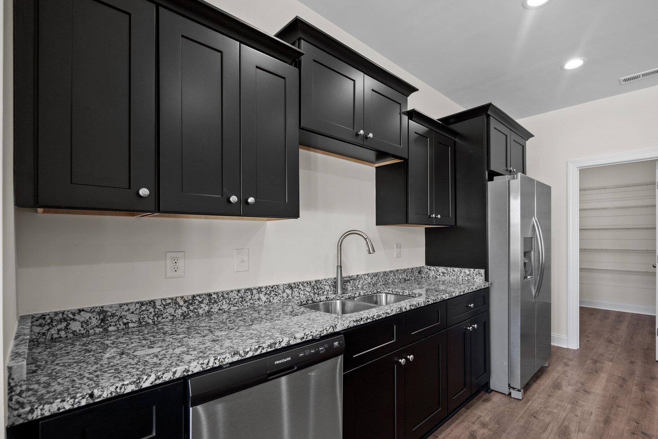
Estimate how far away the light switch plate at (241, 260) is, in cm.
164.0
